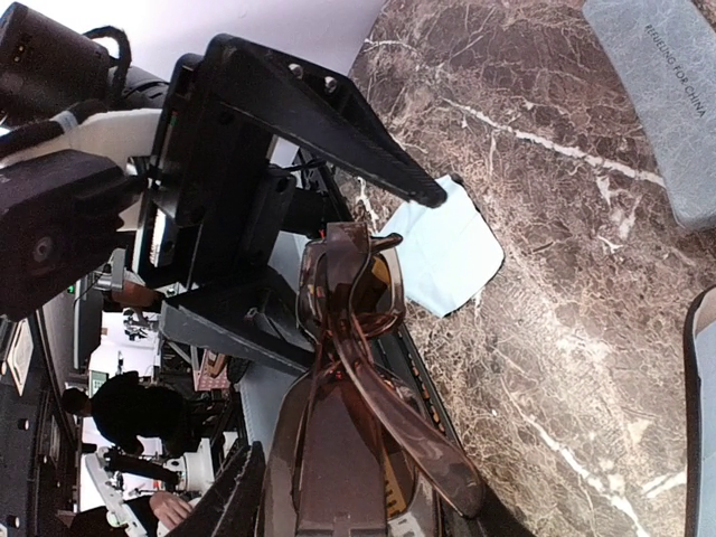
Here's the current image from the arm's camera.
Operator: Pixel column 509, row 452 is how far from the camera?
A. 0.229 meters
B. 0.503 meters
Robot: A.
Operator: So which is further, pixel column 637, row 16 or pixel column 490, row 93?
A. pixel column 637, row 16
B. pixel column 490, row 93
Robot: B.
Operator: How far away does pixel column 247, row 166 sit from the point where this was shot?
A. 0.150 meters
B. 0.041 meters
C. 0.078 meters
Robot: A.
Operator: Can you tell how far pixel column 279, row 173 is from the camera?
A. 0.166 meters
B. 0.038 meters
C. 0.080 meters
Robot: A.
